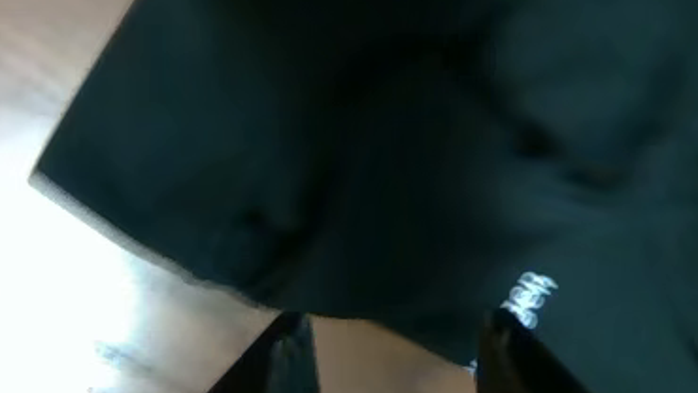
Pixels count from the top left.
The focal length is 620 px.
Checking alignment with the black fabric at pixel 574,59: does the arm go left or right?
Hmm, right.

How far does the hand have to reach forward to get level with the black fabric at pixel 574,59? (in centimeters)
It's 17.8 cm.

